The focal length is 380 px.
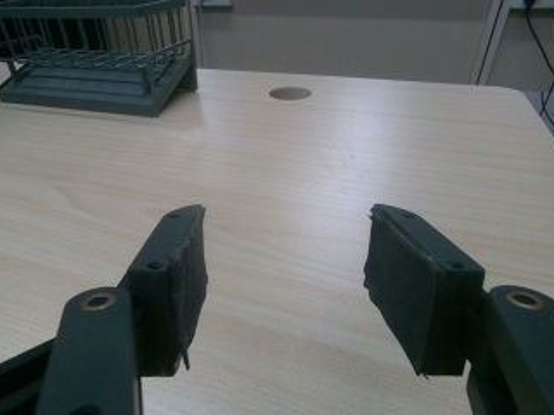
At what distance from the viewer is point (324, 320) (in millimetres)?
172

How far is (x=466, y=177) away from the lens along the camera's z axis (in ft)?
0.915

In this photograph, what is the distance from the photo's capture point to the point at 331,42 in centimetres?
156.4

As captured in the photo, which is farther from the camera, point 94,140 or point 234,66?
point 234,66

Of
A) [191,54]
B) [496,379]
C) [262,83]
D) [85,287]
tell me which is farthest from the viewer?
[262,83]

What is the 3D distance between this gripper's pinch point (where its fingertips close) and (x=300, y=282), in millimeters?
86

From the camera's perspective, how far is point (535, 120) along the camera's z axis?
36.7 centimetres

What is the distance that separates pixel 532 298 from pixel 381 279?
0.108 feet

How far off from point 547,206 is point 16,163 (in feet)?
1.301

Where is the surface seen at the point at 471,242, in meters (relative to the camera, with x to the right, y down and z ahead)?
(0.109, 0.020, 0.218)

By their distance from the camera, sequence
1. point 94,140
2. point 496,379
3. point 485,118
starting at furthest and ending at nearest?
1. point 485,118
2. point 94,140
3. point 496,379

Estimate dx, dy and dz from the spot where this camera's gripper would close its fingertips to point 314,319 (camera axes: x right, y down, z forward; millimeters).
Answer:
(15, 44, 60)

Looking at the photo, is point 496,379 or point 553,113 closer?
point 496,379

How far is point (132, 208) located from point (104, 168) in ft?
0.229

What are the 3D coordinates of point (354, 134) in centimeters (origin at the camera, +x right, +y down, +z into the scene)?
(6.9, -6.6, 34.4)

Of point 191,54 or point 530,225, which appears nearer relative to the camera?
point 530,225

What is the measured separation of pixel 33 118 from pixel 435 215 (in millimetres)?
403

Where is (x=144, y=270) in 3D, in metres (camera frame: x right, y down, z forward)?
(-0.025, 0.012, 0.069)

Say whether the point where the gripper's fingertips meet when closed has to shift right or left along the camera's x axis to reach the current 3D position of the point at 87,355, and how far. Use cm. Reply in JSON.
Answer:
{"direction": "left", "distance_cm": 2.9}

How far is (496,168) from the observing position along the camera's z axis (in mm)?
290

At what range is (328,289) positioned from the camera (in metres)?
0.188

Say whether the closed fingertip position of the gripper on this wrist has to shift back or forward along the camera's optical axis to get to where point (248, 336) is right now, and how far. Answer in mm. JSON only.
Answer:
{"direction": "forward", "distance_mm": 52}

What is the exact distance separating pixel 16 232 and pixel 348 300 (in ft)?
0.668

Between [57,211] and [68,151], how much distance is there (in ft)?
0.329

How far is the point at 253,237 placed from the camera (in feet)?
0.724

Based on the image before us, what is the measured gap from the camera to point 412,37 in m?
1.469

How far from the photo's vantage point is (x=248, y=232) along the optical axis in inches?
8.86
